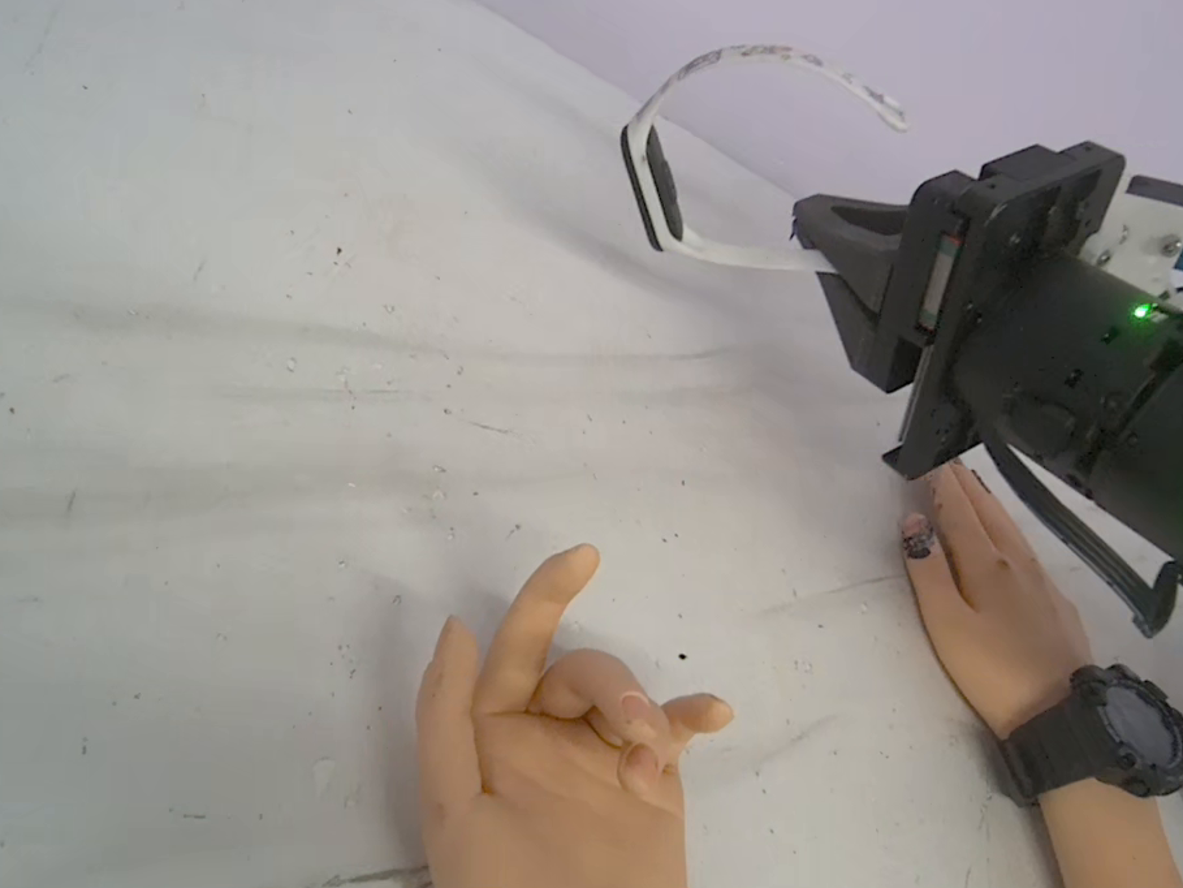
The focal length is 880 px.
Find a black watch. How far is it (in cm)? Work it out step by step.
Location: (1110, 735)
Opposite edges: (1090, 665), (1098, 778)
Span in pixels = sqrt((1098 - 1090)^2 + (778 - 665)^2) = 113 px
True span ≈ 4.5 cm
Distance = focal length * true span / span in pixels = 880 * 4.5 / 113 = 35.0 cm
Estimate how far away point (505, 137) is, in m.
0.45
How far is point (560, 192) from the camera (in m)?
0.45
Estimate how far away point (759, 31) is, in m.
0.51
